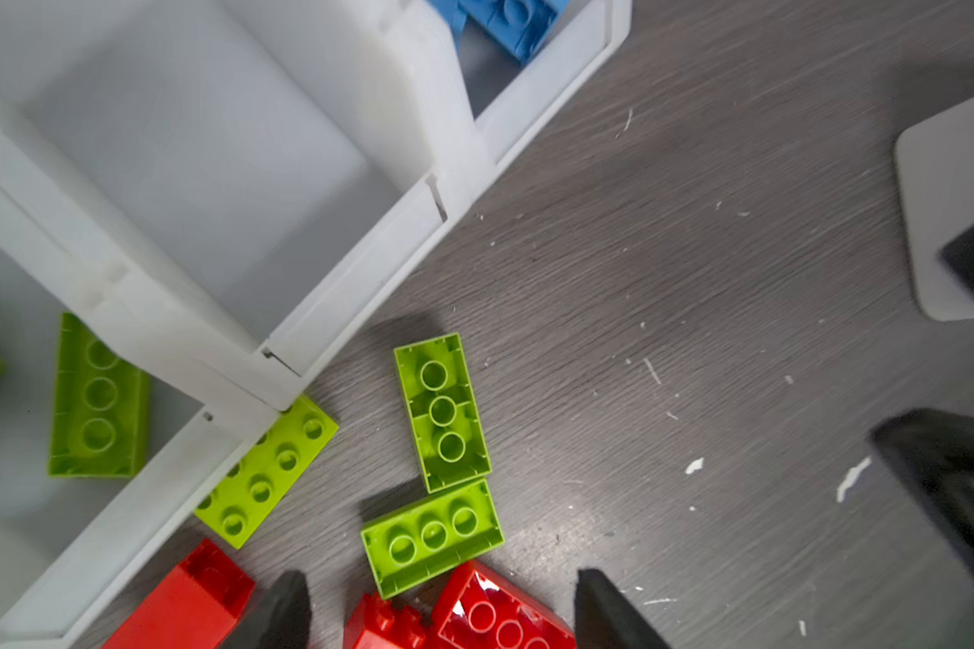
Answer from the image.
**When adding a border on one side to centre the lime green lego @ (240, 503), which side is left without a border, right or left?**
right

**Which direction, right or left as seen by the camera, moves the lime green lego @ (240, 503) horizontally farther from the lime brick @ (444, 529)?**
left

